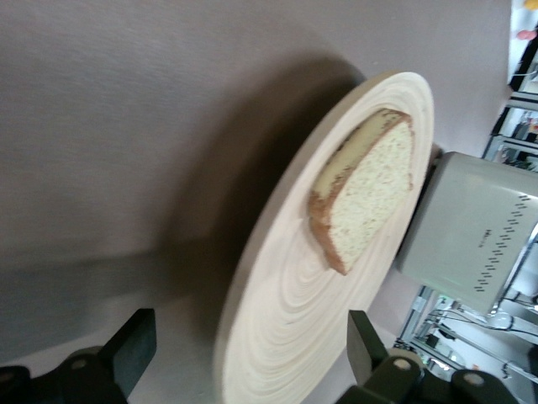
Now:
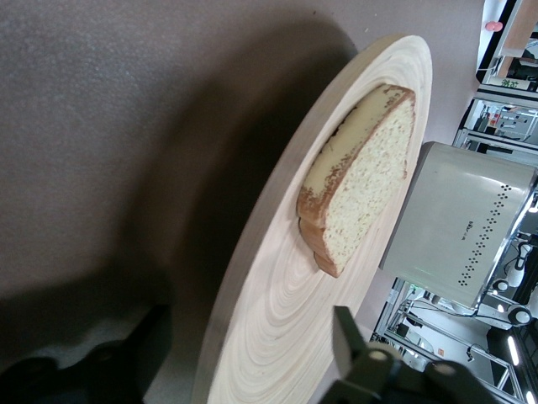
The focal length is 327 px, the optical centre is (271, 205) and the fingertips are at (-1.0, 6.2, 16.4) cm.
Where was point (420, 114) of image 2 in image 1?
[425, 133]
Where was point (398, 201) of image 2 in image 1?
[407, 210]
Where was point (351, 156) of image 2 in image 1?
[352, 166]
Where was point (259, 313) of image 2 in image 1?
[272, 295]
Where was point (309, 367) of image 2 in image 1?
[318, 356]
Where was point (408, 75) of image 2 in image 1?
[407, 101]
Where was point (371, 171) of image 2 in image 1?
[373, 181]
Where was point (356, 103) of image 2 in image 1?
[359, 125]
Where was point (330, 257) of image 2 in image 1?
[337, 254]
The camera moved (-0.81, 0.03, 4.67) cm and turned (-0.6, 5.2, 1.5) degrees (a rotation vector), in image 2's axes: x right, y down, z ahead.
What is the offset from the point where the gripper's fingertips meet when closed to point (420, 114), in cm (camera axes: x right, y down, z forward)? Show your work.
Same point in image 1: (425, 133)
Lens distortion: small
With the camera's turn undone = (425, 133) rotated by (0.6, -5.2, -1.5) degrees = (389, 129)
Disparity in x = 389 − 420 = -31 px
Pixels from centre = 389 − 271 = 118 px
Depth = (focal length × move right − pixels from centre × move ahead) ÷ disparity = (327 × (-0.81) − 118 × 4.67) ÷ (-31) = (-264.87 − 551.06) ÷ (-31) = -815.93 ÷ (-31) = 26.3 cm
Right of the camera = (x − centre x) × depth ÷ focal length = (420 − 271) × 26.3 ÷ 327 = 12.0 cm
Down from the camera = (y − centre y) × depth ÷ focal length = (114 − 205) × 26.3 ÷ 327 = -7.3 cm
Offset = (right, down, depth) − fingertips = (12.0, -7.3, 26.3) − (-1.0, 6.2, 16.4) = (13.0, -13.5, 9.9) cm
Is that point where the fingertips would close? no
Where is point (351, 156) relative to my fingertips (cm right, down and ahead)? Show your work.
Same point in image 1: (352, 166)
Lens distortion: small
With the camera's turn undone = (352, 166) rotated by (0.6, -5.2, -1.5) degrees = (320, 162)
Disparity in x = 320 − 351 = -31 px
Pixels from centre = 320 − 271 = 49 px
Depth = (focal length × move right − pixels from centre × move ahead) ÷ disparity = (327 × (-0.81) − 49 × 4.67) ÷ (-31) = (-264.87 − 228.83) ÷ (-31) = -493.7 ÷ (-31) = 15.9 cm
Right of the camera = (x − centre x) × depth ÷ focal length = (351 − 271) × 15.9 ÷ 327 = 3.9 cm
Down from the camera = (y − centre y) × depth ÷ focal length = (156 − 205) × 15.9 ÷ 327 = -2.4 cm
Offset = (right, down, depth) − fingertips = (3.9, -2.4, 15.9) − (-1.0, 6.2, 16.4) = (4.9, -8.6, -0.5) cm
Is that point where the fingertips would close? no
